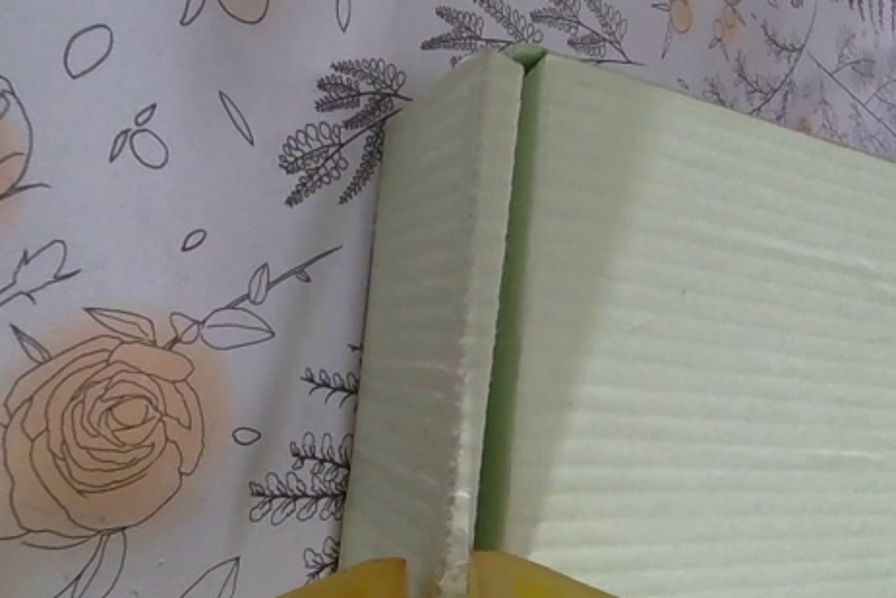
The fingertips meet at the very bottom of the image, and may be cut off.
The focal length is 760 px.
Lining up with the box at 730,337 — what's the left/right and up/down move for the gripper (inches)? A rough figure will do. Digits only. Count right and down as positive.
+2, -1
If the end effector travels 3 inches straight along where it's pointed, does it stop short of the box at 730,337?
no
